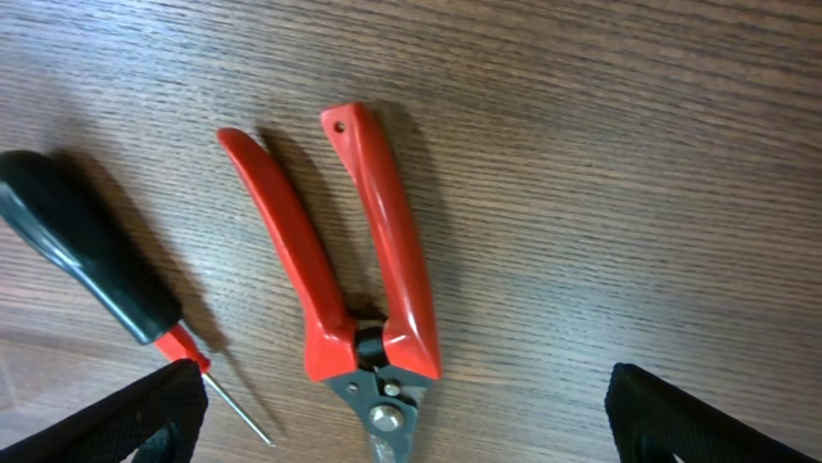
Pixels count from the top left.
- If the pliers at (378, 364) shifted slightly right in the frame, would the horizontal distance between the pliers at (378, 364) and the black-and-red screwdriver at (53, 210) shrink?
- No.
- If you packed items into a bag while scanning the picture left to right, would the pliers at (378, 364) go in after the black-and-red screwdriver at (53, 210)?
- Yes.
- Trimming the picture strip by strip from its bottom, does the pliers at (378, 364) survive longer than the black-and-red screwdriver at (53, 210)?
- No.
